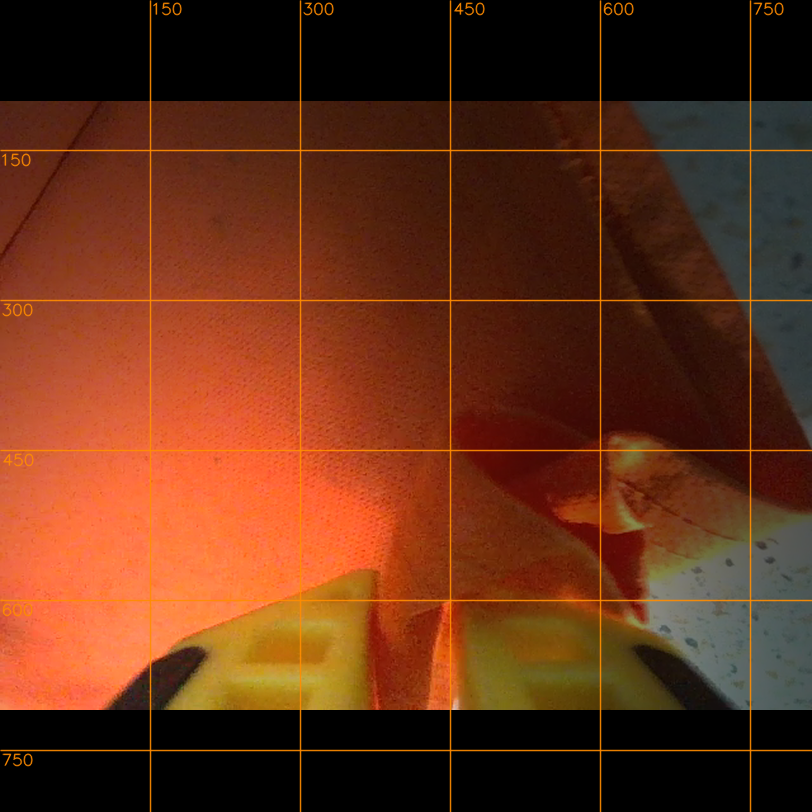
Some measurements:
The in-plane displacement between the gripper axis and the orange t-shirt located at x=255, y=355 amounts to 0.035m left and 0.035m up.
